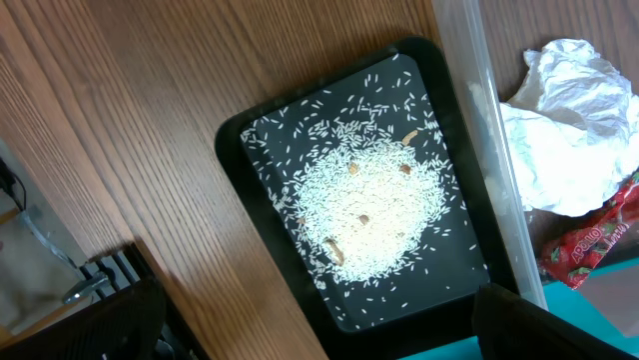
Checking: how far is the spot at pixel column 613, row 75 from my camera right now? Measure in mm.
Roughly 238 mm.
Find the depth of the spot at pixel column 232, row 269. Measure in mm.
It's roughly 343 mm from the lens.
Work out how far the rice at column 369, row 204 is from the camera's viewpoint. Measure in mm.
Looks like 306 mm.
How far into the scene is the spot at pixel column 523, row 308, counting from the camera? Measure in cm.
Roughly 7.5 cm.
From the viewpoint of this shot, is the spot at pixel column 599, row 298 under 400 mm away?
Yes.
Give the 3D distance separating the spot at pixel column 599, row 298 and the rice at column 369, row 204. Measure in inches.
Approximately 8.4 in.
